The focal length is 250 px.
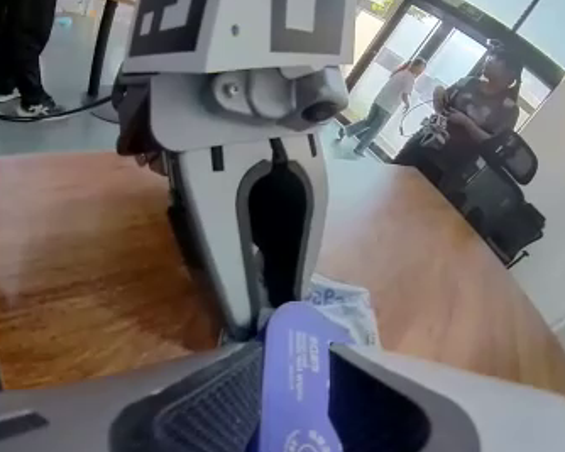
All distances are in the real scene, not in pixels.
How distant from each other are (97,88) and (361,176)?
5.823ft

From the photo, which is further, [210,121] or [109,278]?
[109,278]

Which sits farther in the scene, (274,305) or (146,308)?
(274,305)

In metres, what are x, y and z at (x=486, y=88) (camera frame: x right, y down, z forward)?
(1.159, -0.781, 1.107)

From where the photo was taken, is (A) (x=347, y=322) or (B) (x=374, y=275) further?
(B) (x=374, y=275)

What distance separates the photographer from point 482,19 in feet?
7.922

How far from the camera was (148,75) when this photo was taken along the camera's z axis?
8.8 centimetres

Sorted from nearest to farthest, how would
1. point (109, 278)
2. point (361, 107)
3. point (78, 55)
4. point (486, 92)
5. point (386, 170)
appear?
point (109, 278), point (386, 170), point (486, 92), point (78, 55), point (361, 107)

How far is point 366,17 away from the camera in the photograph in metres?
3.608

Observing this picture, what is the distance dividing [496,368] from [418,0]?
16.337 feet

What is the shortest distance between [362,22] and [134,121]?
206.68 inches

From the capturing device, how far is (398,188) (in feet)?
1.747

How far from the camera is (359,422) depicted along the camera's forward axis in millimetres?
83

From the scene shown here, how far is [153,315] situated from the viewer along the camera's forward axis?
0.434 ft

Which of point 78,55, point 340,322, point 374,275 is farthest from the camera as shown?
point 78,55

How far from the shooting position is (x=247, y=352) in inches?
4.18

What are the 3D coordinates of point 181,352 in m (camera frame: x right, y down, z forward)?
(-0.055, 0.069, 0.127)

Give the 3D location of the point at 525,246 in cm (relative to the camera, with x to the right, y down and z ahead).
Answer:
(266.7, 23.9, 215.7)

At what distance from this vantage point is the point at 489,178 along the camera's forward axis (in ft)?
3.609

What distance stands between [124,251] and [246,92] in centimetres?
12.0

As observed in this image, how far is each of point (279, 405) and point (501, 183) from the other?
1.526 metres

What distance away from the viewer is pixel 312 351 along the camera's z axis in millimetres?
134

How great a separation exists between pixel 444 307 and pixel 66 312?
382 millimetres
